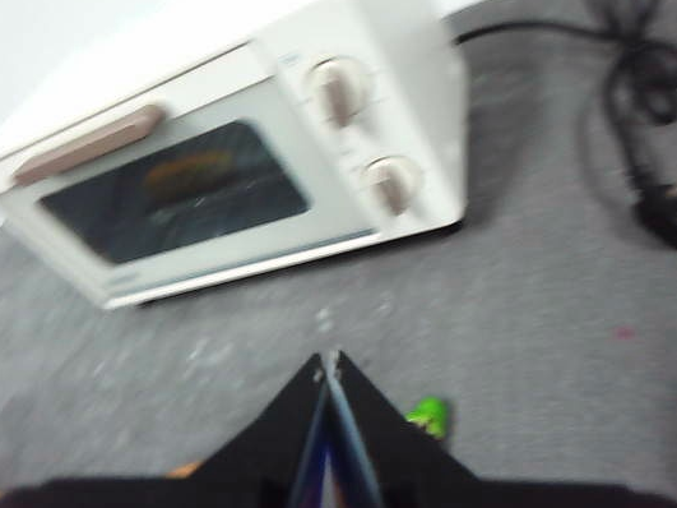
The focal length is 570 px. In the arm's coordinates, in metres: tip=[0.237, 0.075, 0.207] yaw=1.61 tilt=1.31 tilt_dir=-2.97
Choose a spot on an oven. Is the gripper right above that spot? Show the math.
Oven: pixel (230, 169)
Going straight down, the gripper lands: below the image
Offset right in the image ≈ -0.107 m
Offset up in the image ≈ 0.267 m
Image right, in the arm's axes = (cos(yaw), sin(yaw)) = (cos(1.61), sin(1.61)) = (-0.039, 0.999)
Image up, in the arm's axes = (-sin(yaw), cos(yaw)) = (-0.999, -0.039)
Move = offset right × image right + offset up × image up = -0.107 × (-0.039, 0.999) + 0.267 × (-0.999, -0.039) = (-0.263, -0.117) m
Goal = tip + move = (0.237, 0.075) + (-0.263, -0.117) = (-0.026, -0.042) m
Length of the move = √((-0.263)² + (-0.117)²) = 0.288 m
Lined up (within 0.02 m)? 0.288 ≥ 0.02, so no
